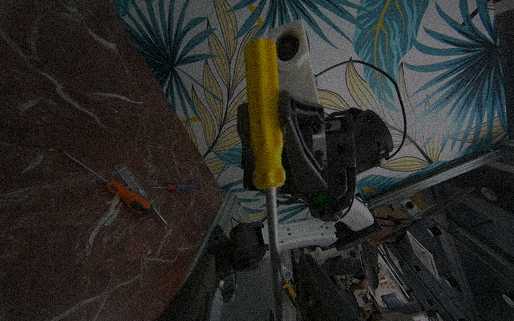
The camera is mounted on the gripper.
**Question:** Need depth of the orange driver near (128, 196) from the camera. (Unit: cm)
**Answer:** 31.3

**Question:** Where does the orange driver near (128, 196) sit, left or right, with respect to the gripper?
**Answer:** left

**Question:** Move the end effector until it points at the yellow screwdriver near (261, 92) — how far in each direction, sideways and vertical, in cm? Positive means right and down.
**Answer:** (0.2, -7.7)

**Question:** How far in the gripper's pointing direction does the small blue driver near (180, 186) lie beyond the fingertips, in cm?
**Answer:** 30.9

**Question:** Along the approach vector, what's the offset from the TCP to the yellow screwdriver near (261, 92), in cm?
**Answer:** 2.4

